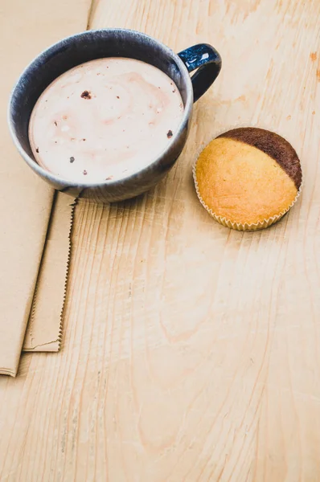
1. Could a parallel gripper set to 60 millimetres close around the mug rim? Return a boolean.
false
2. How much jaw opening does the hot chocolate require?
101 millimetres
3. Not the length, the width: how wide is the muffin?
71 millimetres
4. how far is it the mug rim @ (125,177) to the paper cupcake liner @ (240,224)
90 millimetres
